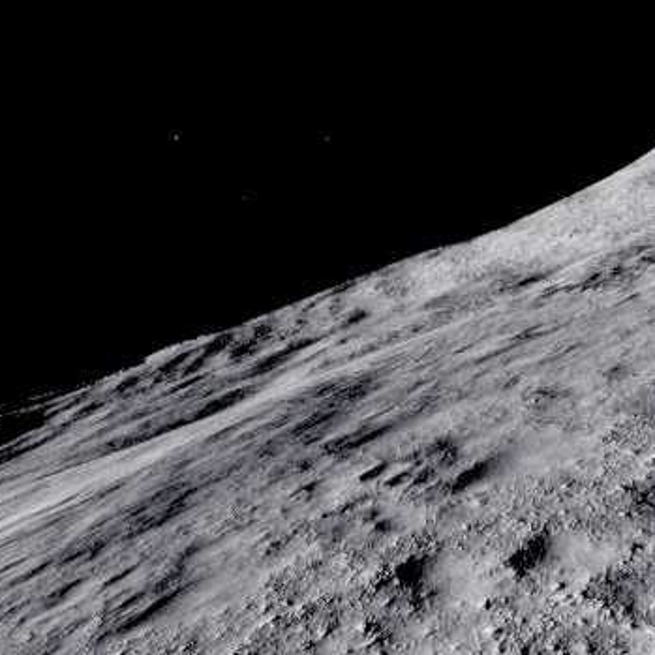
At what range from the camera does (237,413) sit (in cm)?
2653

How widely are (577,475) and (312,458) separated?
18.7ft

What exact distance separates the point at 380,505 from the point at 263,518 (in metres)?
2.00

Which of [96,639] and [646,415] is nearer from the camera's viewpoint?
[96,639]

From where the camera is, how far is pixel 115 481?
17.7m

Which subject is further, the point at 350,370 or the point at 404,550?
the point at 350,370

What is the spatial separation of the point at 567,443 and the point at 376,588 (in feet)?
11.1

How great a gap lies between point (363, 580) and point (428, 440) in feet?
14.7

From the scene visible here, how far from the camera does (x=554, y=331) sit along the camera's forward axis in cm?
1674

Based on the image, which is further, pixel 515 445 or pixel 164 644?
pixel 515 445

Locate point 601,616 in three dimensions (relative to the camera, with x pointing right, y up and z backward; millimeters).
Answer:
(1753, -1929, -4114)

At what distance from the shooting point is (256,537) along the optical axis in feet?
25.8

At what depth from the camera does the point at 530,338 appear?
1695cm

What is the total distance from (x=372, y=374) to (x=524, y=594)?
57.0 ft

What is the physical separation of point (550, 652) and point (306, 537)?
3.80 m

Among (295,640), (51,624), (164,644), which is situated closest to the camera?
(295,640)

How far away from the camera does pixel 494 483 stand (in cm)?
710

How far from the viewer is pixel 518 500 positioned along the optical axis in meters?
6.41

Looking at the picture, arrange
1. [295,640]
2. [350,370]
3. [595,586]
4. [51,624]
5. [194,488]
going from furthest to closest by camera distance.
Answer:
[350,370] > [194,488] > [51,624] > [295,640] > [595,586]

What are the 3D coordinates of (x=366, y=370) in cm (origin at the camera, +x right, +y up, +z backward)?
(137, -191, -2428)

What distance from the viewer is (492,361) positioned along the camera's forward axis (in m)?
15.4

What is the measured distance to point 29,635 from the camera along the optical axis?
6.93 meters

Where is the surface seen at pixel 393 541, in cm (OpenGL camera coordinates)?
(66, -231, -634)
